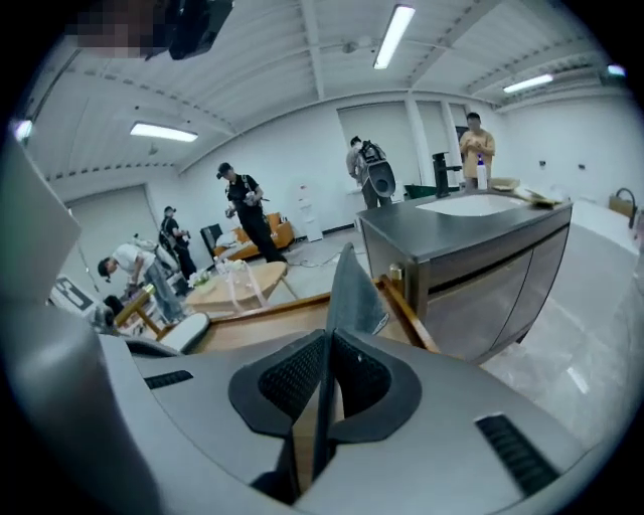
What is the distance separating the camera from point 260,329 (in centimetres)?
26.1

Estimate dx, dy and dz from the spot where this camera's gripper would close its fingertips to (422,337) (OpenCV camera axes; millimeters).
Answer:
(119, 47, 51)

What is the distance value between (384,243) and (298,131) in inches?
129.19

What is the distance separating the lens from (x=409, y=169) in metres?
2.83

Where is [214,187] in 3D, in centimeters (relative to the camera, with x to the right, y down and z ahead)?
(-263.1, -156.5, 279.8)

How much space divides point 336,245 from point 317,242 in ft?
1.75

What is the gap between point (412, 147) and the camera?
103.67 inches

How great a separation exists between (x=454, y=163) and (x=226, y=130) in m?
4.90

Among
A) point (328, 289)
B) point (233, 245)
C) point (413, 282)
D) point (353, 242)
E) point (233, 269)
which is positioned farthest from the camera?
point (233, 245)

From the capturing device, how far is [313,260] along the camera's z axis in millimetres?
2207

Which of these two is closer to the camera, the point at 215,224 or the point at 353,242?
the point at 353,242

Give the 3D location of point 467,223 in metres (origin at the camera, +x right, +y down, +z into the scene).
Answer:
(0.276, -0.066, 0.242)

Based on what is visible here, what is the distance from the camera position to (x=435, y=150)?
260.1 cm

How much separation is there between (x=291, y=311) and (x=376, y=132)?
11.875ft

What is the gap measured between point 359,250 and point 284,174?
2.19 metres

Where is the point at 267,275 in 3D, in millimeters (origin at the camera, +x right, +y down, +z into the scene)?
(-449, 134, 1028)

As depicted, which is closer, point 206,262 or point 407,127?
point 407,127

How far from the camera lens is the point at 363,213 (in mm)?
565

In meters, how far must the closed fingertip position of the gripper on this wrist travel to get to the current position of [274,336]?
0.18

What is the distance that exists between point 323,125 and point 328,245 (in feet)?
7.77

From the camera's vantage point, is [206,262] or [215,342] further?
[206,262]

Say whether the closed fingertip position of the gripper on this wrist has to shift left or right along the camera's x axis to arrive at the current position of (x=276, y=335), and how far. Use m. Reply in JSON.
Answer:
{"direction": "left", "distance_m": 0.089}

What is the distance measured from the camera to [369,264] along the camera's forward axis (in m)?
0.67

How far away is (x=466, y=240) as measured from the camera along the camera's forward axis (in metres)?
0.19

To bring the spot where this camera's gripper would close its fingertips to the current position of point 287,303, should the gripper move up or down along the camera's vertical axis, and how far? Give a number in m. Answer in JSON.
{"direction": "down", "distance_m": 0.041}

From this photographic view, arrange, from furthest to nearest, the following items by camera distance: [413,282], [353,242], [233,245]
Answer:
[233,245] > [353,242] > [413,282]

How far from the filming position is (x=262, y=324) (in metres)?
0.27
